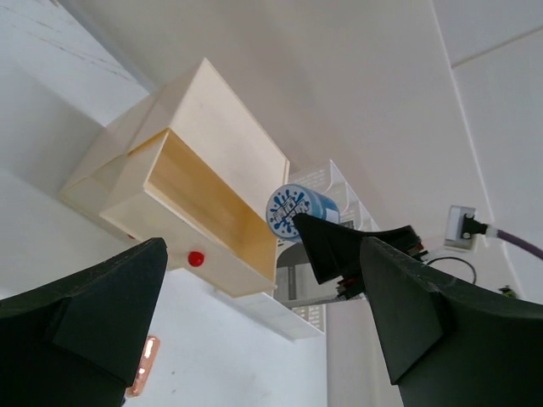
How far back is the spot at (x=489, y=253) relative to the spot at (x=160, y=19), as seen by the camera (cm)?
around 34.7 cm
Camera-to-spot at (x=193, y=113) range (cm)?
around 40.4 cm
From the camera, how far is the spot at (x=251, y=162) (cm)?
around 48.8 cm
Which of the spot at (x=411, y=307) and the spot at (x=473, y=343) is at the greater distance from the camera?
the spot at (x=411, y=307)
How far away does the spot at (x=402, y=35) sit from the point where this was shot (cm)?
around 59.8 cm
